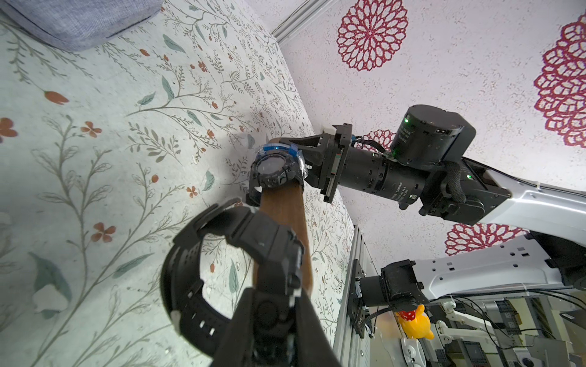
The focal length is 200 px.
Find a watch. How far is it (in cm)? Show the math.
Pixel: (277, 167)
Opposite edges: (250, 171), (303, 179)
Size in pixels = sqrt((303 - 250)^2 + (179 - 171)^2) = 54 px
Real size: about 5.8 cm
Distance from the camera = focal length * real size / size in pixels = 200 * 5.8 / 54 = 21.5 cm
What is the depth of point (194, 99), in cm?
24.9
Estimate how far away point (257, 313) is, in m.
0.067
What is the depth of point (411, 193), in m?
0.265
